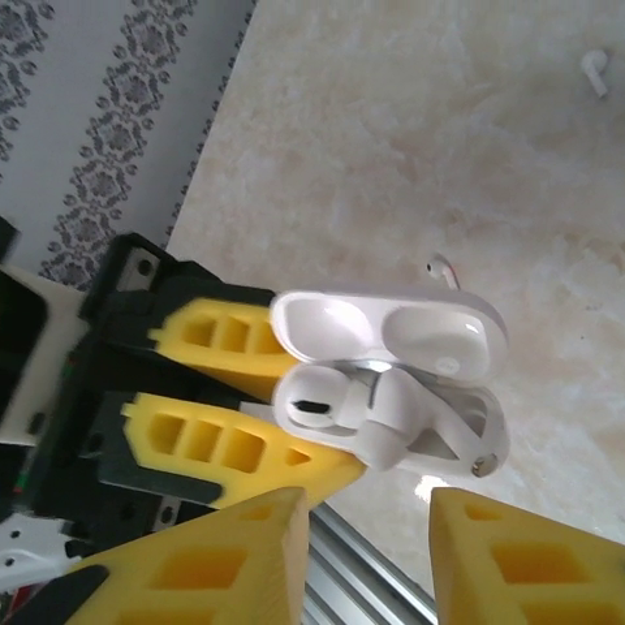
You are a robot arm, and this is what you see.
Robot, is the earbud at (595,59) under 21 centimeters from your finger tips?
No.
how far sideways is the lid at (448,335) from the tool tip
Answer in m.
It comes to 0.018 meters right.
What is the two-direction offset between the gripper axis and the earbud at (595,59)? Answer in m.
You'd move 0.157 meters right and 0.081 meters up.
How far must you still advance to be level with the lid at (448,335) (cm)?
Approximately 3.2 centimeters.
